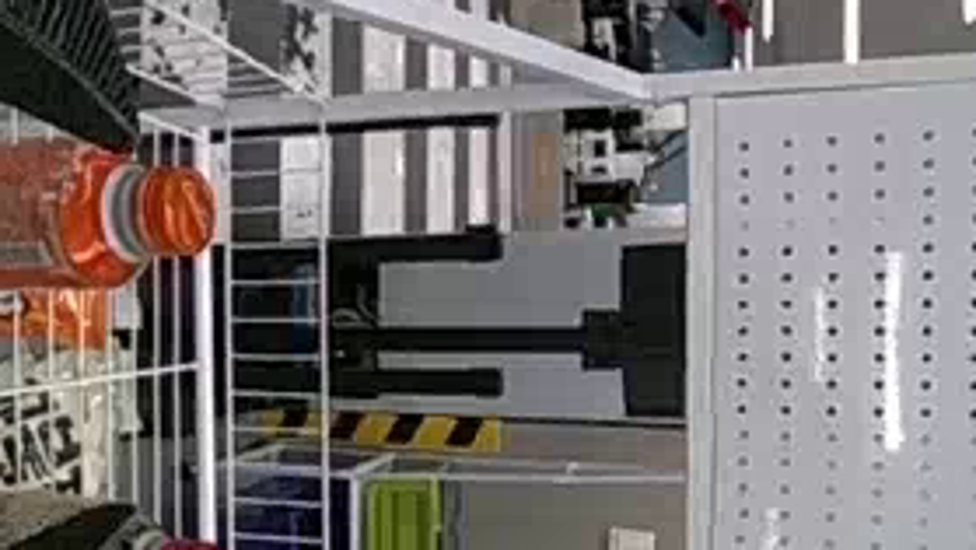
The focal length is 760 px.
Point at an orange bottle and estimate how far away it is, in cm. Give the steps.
Location: (40, 215)
Opposite edges: (54, 141), (54, 285)
Apparent size = 285 − 141 = 144 px
Actual size ≈ 6.1 cm
Depth = focal length × actual size ÷ apparent size = 760 × 6.1 ÷ 144 = 32.2 cm
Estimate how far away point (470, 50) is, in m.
0.386
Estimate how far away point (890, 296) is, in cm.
44.7
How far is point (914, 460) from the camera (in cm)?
44.7
